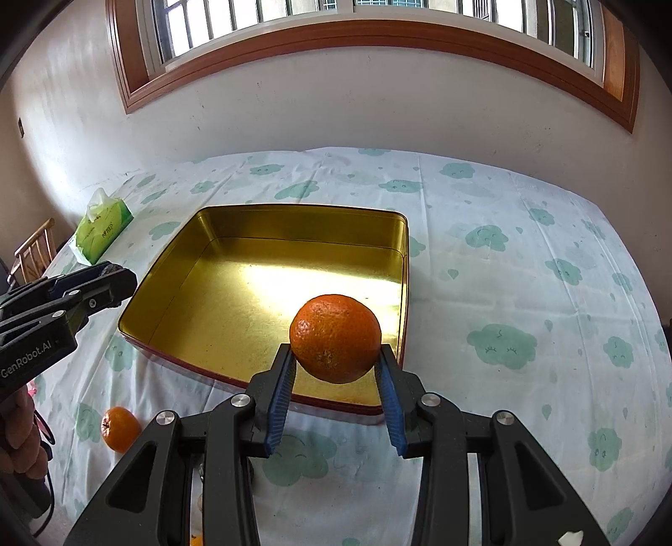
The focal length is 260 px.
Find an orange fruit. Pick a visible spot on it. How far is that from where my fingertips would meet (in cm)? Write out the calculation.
Where the fingertips would meet: pixel (337, 356), depth ≈ 12.9 cm
Orange fruit: pixel (334, 332), depth ≈ 10.4 cm
Ahead = object depth - fingertip depth = 10.4 - 12.9 = -2.5 cm
Right of the fingertips ≈ -0.1 cm
Down from the fingertips ≈ -1.7 cm
Straight-line distance = √(ahead² + right² + down²) = √((-2.5)² + (-0.1)² + (-1.7)²) = 3.0 cm
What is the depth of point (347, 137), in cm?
53.8
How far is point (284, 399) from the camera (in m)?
0.09
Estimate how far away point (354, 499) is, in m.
0.13
